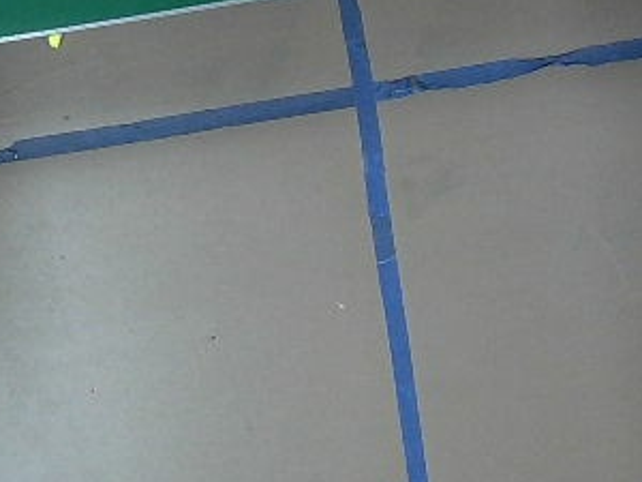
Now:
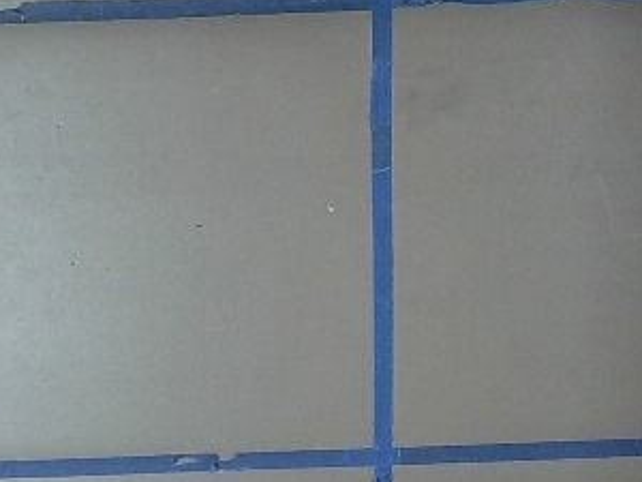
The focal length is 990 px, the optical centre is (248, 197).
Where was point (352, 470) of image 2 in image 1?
out of view
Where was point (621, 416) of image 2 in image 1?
out of view
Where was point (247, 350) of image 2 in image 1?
[276, 456]
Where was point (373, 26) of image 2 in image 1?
[359, 122]
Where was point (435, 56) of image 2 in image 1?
[424, 143]
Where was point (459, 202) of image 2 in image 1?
[468, 283]
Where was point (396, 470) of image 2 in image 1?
out of view
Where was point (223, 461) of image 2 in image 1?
out of view
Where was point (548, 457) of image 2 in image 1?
out of view
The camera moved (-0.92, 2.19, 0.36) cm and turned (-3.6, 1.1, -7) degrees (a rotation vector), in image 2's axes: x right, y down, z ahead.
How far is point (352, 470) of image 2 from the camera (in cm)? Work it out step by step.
In image 1: out of view, so can't triangulate
Depth by eye ≈ 53.3 cm
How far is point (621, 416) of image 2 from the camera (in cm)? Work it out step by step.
In image 1: out of view, so can't triangulate
Depth by eye ≈ 52.8 cm
